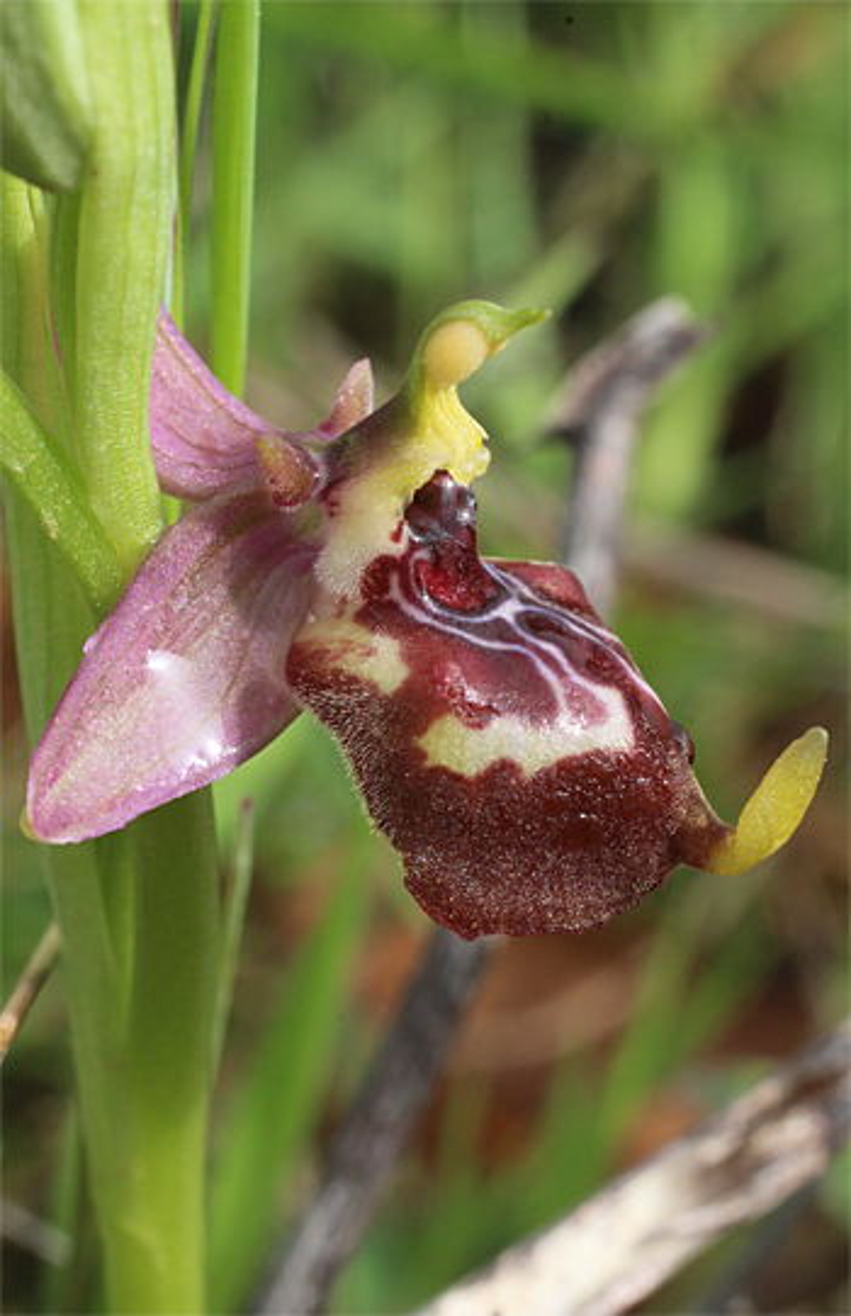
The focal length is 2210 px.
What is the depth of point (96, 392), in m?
0.067
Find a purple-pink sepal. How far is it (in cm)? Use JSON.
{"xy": [178, 672], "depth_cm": 6.9}
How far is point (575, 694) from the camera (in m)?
0.069
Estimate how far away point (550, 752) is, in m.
0.068
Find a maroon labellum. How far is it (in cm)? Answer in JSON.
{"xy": [502, 735], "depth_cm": 6.8}
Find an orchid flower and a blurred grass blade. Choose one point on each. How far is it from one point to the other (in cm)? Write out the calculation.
Orchid flower: at (387, 660), depth ≈ 6.9 cm
Blurred grass blade: at (234, 920), depth ≈ 8.1 cm
Gap across the image ≈ 1.1 cm
Depth gap = 8.1 - 6.9 = 1.2 cm
Distance = √(gap across the image² + depth gap²) = √(1.1² + 1.2²) = 1.6 cm
